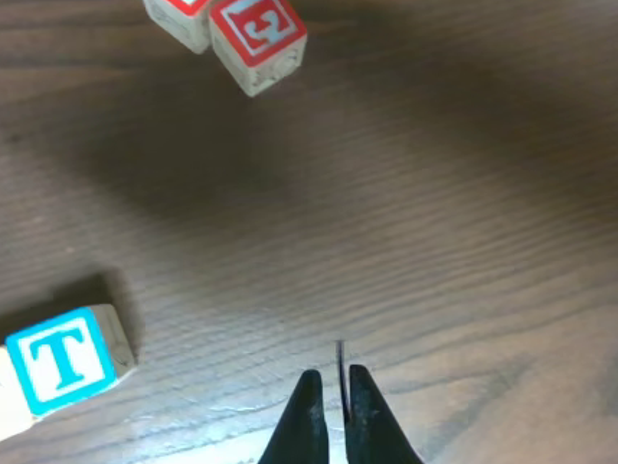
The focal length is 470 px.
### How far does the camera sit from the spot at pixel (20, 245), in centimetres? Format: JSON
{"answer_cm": 19.6}

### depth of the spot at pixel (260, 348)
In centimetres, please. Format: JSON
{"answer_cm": 20.3}

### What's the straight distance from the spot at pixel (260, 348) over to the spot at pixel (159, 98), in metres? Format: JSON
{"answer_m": 0.119}

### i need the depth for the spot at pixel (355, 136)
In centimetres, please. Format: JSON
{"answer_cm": 22.0}

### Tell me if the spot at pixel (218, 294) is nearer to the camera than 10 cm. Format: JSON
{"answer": false}

